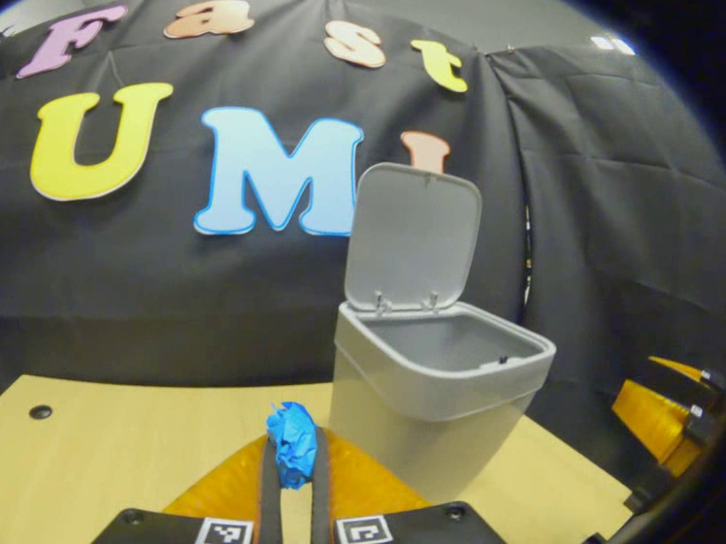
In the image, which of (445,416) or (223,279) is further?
(223,279)

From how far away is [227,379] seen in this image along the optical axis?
25.10 inches

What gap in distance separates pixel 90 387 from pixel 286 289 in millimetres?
543

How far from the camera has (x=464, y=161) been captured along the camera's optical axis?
84.6 centimetres

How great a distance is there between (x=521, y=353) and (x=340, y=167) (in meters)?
0.55

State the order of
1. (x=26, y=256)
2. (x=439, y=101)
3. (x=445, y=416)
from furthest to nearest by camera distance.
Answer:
(x=439, y=101) > (x=26, y=256) > (x=445, y=416)

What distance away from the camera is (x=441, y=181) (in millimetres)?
427

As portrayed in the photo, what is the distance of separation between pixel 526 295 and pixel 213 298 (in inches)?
39.01

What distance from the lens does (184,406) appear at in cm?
50.1

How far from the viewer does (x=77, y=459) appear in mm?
246

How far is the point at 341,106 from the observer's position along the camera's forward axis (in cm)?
66.4

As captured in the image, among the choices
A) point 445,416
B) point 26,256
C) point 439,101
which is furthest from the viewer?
point 439,101

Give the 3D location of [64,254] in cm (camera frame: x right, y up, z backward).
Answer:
(-59.6, 6.2, -41.7)

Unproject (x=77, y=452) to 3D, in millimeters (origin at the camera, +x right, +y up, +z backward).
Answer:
(-450, -342, -260)

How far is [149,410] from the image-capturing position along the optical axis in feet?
1.48

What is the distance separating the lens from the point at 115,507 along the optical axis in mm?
194

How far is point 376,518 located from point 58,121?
2.730 feet

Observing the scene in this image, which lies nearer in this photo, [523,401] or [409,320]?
[523,401]

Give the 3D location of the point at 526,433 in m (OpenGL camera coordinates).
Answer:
(0.401, -0.382, -0.541)

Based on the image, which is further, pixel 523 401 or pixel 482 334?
pixel 482 334

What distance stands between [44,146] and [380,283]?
75.6 cm

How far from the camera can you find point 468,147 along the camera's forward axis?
33.39 inches

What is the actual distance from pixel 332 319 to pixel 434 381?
51.3cm
